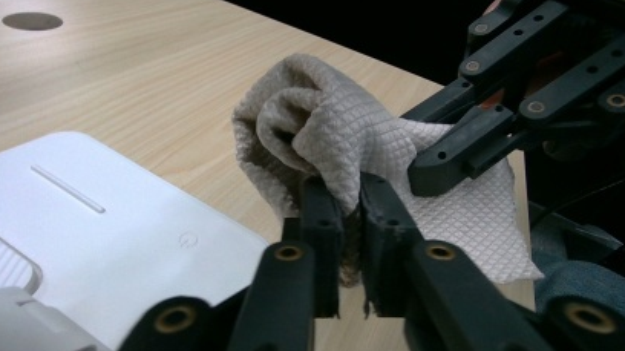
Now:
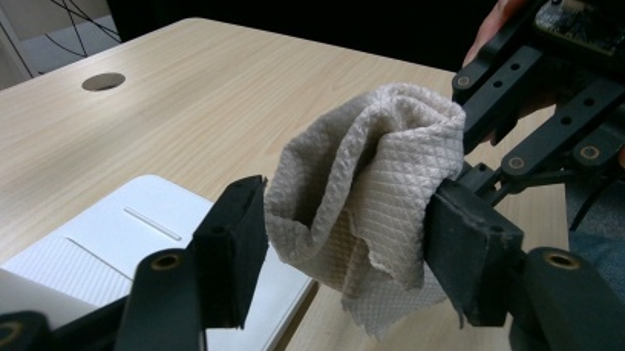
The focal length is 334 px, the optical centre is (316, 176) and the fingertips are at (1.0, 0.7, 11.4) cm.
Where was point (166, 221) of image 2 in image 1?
[87, 188]
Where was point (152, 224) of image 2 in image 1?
[67, 189]
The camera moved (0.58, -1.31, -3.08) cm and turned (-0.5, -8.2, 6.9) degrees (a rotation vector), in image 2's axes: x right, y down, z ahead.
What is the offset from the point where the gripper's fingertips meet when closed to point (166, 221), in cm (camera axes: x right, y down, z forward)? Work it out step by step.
In image 1: (87, 188)
Lens distortion: small
Corrected for the turn = (87, 188) rotated by (0.5, 8.2, -6.9) degrees = (154, 207)
Parallax in y = 207 - 221 = -14 px
Pixels from centre = 207 - 176 = 31 px
Depth = (focal length * move down - pixels from centre * move ahead) / parallax = (334 * (-1.31) - 31 * (-3.08)) / (-14) = (-437.54 - (-95.48)) / (-14) = -342.06 / (-14) = 24.4 cm
Right of the camera = (x - centre x) * depth / focal length = (166 - 316) * 24.4 / 334 = -11.0 cm
Down from the camera = (y - centre y) * depth / focal length = (221 - 176) * 24.4 / 334 = 3.3 cm
From the fingertips = (right, down, depth) - fingertips = (-11.0, 3.3, 24.4) - (1.0, 0.7, 11.4) = (-12.0, 2.6, 13.0) cm
Would closing now pinch that exact spot? no
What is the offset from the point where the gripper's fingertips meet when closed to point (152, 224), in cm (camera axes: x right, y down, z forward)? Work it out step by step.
In image 1: (67, 189)
Lens distortion: small
Corrected for the turn = (67, 189) rotated by (0.5, 8.2, -6.9) degrees = (137, 210)
Parallax in x = 137 - 152 = -15 px
Pixels from centre = 137 - 316 = -179 px
Depth = (focal length * move right - pixels from centre * move ahead) / parallax = (334 * 0.58 - (-179) * (-3.08)) / (-15) = (193.72 - 551.32) / (-15) = -357.6 / (-15) = 23.8 cm
Right of the camera = (x - centre x) * depth / focal length = (152 - 316) * 23.8 / 334 = -11.7 cm
Down from the camera = (y - centre y) * depth / focal length = (224 - 176) * 23.8 / 334 = 3.4 cm
From the fingertips = (right, down, depth) - fingertips = (-11.7, 3.4, 23.8) - (1.0, 0.7, 11.4) = (-12.7, 2.7, 12.4) cm
Would closing now pinch that exact spot? no
